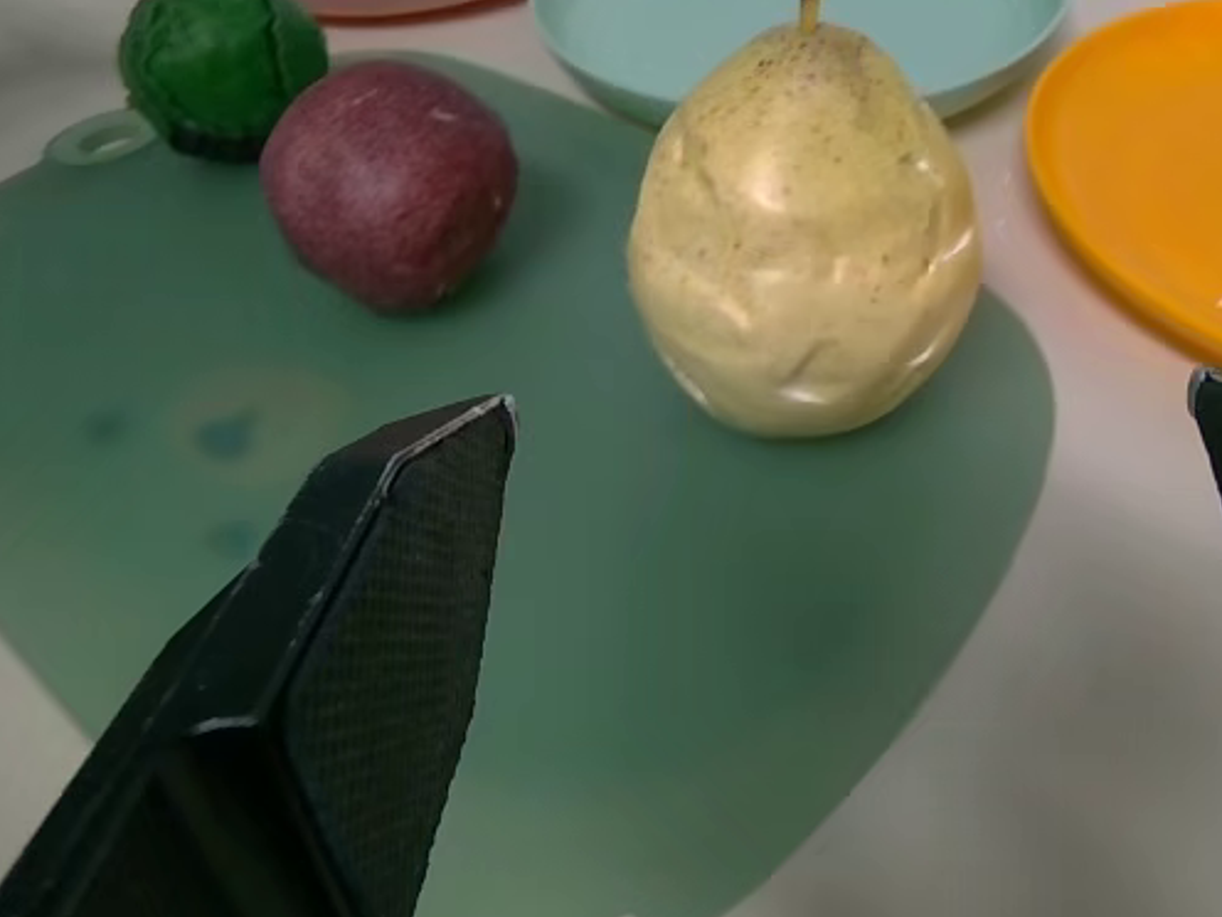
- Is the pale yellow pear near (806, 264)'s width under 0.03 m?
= No
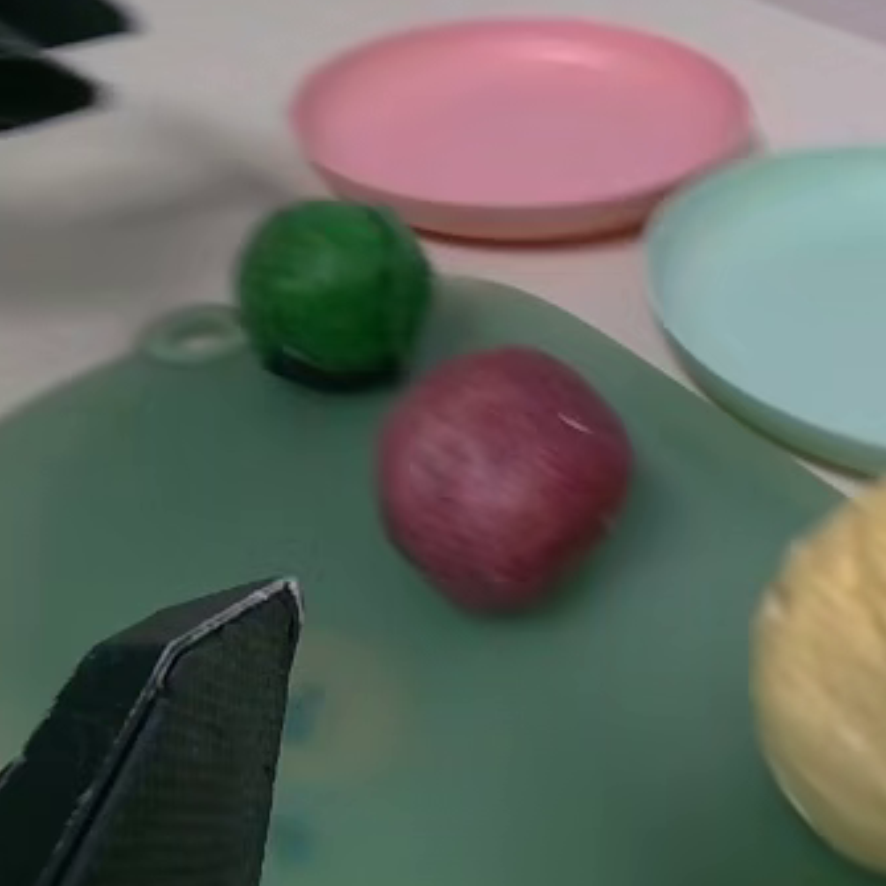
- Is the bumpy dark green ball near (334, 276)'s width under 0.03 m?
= No
